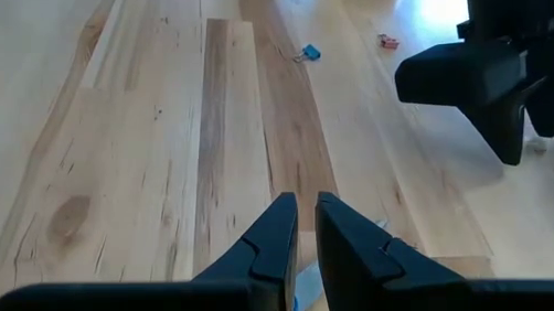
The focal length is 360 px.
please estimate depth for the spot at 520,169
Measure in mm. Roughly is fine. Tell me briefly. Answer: The camera is separated from the spot at 520,169 by 269mm.
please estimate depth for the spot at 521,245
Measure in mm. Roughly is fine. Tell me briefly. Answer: The camera is separated from the spot at 521,245 by 223mm.
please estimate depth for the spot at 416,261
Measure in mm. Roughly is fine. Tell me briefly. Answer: The camera is separated from the spot at 416,261 by 66mm.
